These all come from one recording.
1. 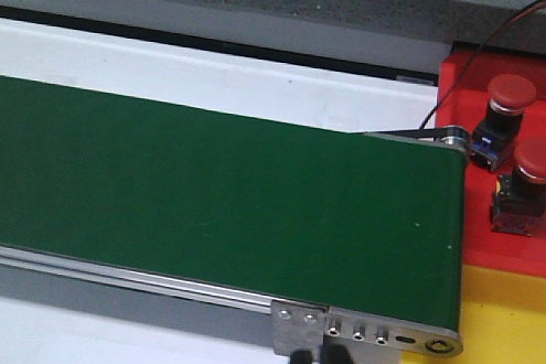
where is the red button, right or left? right
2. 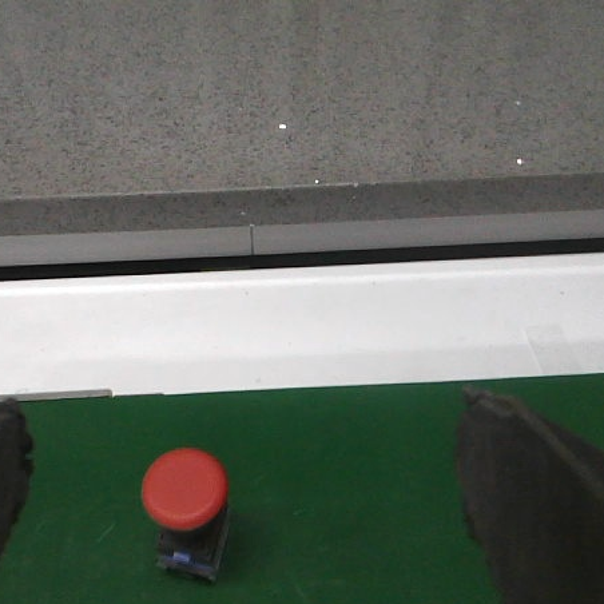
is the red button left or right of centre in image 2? left
